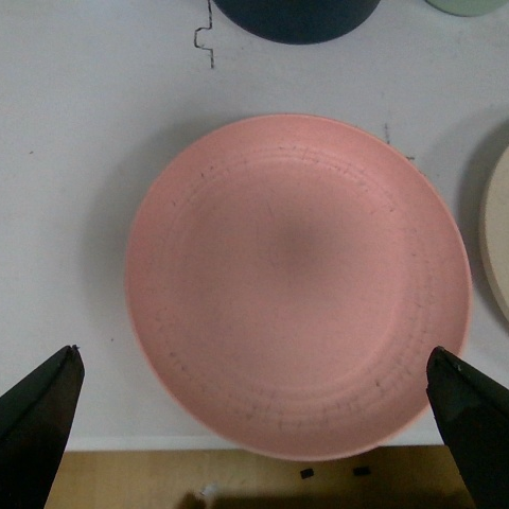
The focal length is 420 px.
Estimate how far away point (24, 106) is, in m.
0.32
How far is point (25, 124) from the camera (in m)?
0.32
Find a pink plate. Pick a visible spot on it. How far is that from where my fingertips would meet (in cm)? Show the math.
Where the fingertips would meet: at (244, 349), depth ≈ 10.2 cm
Pink plate: at (298, 287), depth ≈ 29.6 cm
Ahead = object depth − fingertip depth = 29.6 − 10.2 = 19.4 cm
Right of the fingertips ≈ 5.5 cm
Down from the fingertips ≈ -0.2 cm
Straight-line distance = √(ahead² + right² + down²) = √(19.4² + 5.5² + (-0.2)²) = 20.2 cm
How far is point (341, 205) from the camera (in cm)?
31.3
